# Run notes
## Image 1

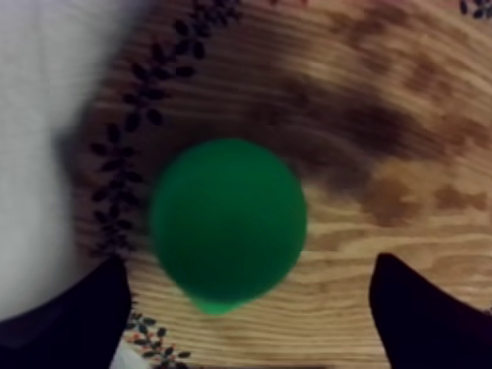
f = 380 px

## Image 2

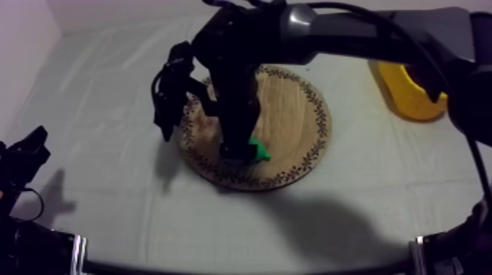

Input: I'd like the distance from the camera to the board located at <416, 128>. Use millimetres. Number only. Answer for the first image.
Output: 181
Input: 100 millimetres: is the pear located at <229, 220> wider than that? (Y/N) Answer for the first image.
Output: N
